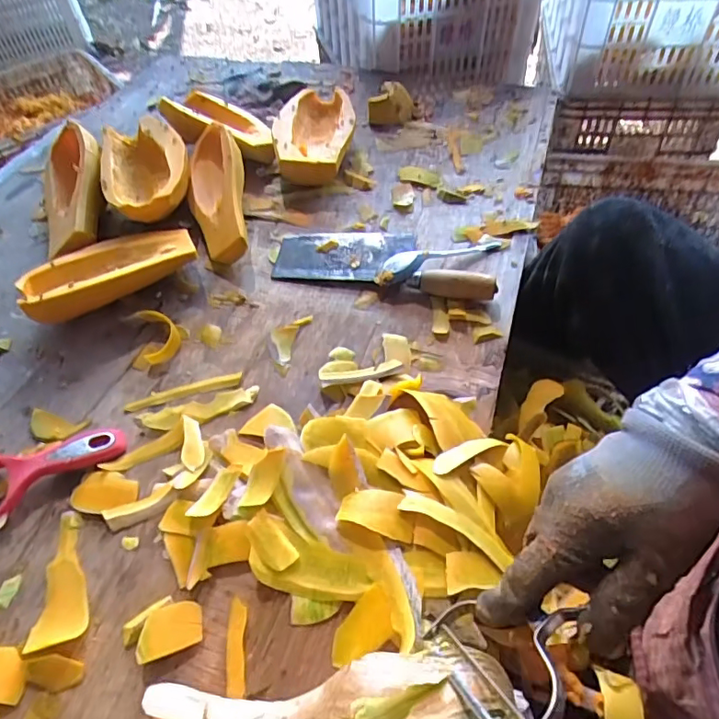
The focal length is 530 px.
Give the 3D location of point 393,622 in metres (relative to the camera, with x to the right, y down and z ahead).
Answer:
(0.025, 0.197, 0.396)

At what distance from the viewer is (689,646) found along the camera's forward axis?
34.4 cm

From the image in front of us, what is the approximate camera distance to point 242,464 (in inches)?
18.69

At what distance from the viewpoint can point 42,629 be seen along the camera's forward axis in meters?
0.41

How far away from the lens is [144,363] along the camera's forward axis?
1.872ft

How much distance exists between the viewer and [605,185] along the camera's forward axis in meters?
0.94

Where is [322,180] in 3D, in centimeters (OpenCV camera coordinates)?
(-5.2, -25.0, 74.3)

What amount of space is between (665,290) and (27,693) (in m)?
0.61

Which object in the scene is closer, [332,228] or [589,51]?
[332,228]

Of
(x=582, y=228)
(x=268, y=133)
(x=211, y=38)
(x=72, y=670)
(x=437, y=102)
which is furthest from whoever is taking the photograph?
(x=211, y=38)

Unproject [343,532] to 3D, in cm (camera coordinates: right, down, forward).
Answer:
(-1.3, 14.0, 43.0)

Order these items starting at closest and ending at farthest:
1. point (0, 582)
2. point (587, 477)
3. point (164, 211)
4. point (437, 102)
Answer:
point (587, 477), point (0, 582), point (164, 211), point (437, 102)

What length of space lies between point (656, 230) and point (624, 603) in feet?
1.16

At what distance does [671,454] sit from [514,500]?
0.20 m

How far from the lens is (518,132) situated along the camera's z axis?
0.80 m

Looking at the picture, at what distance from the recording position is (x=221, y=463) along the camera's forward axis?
0.48m

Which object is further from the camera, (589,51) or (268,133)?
(589,51)

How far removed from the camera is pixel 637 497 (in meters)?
0.27

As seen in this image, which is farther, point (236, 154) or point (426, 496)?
point (236, 154)

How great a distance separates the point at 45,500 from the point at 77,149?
0.46 meters

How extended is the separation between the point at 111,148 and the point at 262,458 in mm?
502

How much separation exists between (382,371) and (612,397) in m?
0.31

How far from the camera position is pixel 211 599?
1.392 ft
